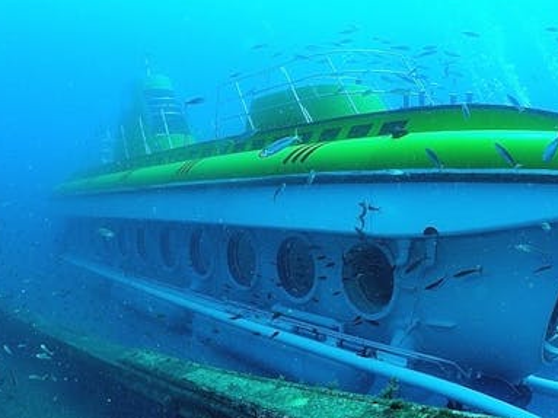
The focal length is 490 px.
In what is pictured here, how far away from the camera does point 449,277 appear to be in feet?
17.1

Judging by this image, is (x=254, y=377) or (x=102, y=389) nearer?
(x=254, y=377)

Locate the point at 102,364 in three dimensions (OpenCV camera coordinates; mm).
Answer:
(-2094, 1891, 5878)

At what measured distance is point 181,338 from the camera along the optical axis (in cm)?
1006

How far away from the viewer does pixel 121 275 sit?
1264 cm

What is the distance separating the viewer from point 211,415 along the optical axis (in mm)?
3594

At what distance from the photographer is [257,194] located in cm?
688

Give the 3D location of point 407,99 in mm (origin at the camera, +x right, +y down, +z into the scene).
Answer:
(2173, -1799, 8166)

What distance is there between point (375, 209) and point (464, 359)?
2.07 metres

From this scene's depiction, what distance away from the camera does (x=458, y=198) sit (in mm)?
4692

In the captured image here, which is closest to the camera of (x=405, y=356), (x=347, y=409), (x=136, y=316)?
(x=347, y=409)

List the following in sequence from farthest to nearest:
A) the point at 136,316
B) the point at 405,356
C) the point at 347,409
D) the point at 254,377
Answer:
the point at 136,316
the point at 405,356
the point at 254,377
the point at 347,409

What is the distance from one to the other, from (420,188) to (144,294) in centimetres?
814

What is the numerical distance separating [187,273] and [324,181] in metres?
5.45

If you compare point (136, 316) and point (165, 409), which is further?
point (136, 316)

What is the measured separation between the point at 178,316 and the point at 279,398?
6698 mm

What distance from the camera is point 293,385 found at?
11.8 feet

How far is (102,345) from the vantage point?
667 centimetres

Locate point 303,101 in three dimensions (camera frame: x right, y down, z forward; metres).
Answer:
(0.47, -1.85, 8.68)

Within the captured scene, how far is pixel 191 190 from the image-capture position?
8.43m

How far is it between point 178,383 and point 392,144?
3.29 m

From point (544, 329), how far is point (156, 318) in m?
8.03
